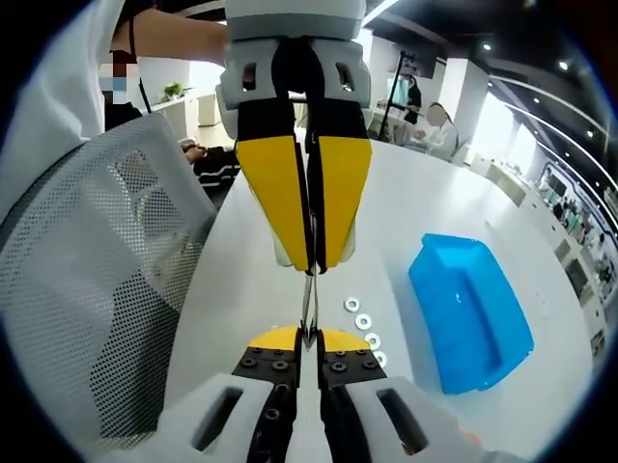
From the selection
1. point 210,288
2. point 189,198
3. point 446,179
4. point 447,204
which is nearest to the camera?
point 210,288

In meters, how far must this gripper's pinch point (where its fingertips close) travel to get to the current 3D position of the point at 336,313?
0.05

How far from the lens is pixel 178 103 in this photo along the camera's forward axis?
2.02 m

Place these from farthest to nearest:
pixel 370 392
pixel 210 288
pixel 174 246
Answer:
pixel 174 246
pixel 210 288
pixel 370 392

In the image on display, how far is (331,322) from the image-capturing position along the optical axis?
0.17 metres

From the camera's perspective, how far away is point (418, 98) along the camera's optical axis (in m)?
1.51

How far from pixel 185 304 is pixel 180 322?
0.02 meters

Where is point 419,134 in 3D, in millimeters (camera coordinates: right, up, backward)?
(1404, 1319, -2129)

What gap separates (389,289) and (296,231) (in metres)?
0.17

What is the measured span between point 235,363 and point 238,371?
8.4 cm

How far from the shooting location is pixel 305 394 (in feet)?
0.38

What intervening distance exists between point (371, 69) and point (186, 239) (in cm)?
445.6

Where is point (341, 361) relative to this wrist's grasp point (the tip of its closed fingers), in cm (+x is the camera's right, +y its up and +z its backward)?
(0.9, 0.7, 4.9)

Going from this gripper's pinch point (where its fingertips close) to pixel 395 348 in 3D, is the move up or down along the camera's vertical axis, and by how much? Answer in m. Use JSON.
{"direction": "down", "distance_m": 0.037}

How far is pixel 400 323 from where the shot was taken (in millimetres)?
170

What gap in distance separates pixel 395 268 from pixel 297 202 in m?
0.19

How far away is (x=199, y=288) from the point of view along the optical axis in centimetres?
16.7

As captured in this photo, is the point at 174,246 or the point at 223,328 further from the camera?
the point at 174,246

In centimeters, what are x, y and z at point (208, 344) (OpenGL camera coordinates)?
(-8.2, -8.6, -13.1)

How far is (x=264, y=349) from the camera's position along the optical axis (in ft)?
0.27

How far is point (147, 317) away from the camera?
0.13m

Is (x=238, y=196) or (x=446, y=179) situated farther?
(x=446, y=179)

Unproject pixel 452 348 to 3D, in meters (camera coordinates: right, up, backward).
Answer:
(0.122, -0.096, -0.124)

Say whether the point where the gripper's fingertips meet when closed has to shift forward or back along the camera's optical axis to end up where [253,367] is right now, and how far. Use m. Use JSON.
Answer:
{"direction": "back", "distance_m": 0.059}

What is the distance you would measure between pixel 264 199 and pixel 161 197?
0.19 metres

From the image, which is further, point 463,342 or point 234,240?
point 234,240

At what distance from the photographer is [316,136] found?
0.234 feet
